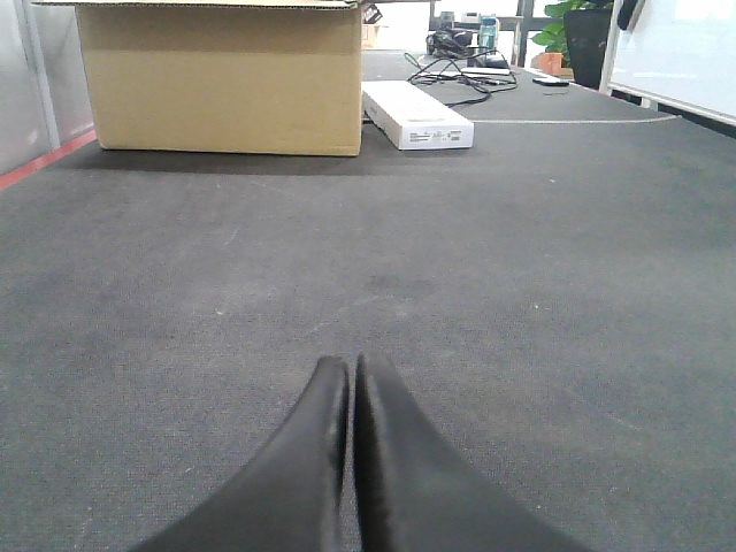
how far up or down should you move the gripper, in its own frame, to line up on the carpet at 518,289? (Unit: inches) It's 6.3 inches down.
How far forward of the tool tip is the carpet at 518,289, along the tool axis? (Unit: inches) Estimated 15.2 inches.
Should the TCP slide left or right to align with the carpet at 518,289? That's right.
